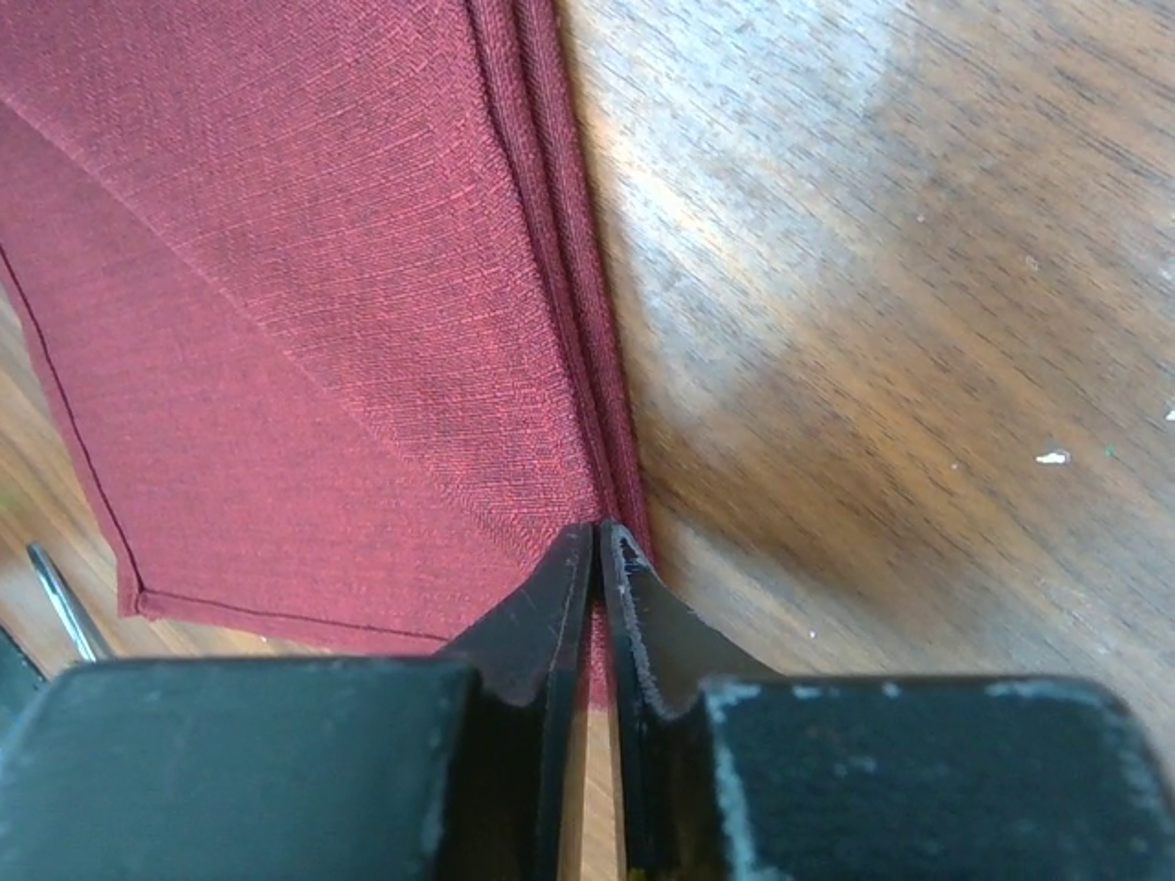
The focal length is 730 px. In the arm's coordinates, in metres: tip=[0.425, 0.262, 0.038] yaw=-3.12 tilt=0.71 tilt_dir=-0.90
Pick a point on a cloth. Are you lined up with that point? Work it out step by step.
Cloth: pixel (303, 279)
Where the gripper would land if lowered straight down: (628, 511)
Offset right in the picture ≈ -0.091 m
Offset up in the picture ≈ 0.047 m
Picture right, in the arm's axes = (cos(yaw), sin(yaw)) = (cos(-3.12), sin(-3.12)) = (-1.000, -0.022)
Picture up, in the arm's axes = (-sin(yaw), cos(yaw)) = (0.022, -1.000)
Move = offset right × picture right + offset up × picture up = -0.091 × (-1.000, -0.022) + 0.047 × (0.022, -1.000) = (0.092, -0.045) m
New position = tip + move = (0.425, 0.262) + (0.092, -0.045) = (0.517, 0.217) m
Distance to move = √(0.092² + (-0.045)²) = 0.102 m
Lined up (within 0.02 m)? 0.102 ≥ 0.02, so no
